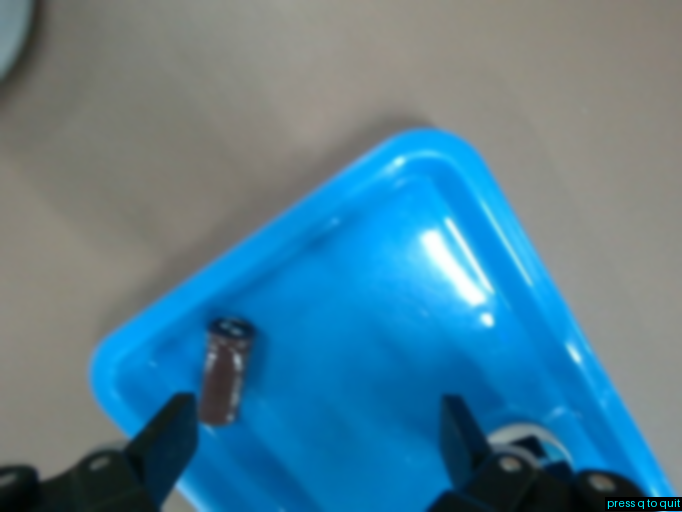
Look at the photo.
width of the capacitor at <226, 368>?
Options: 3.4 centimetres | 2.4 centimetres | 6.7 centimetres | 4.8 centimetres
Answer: 2.4 centimetres
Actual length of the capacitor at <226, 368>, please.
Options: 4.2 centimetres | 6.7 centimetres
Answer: 6.7 centimetres
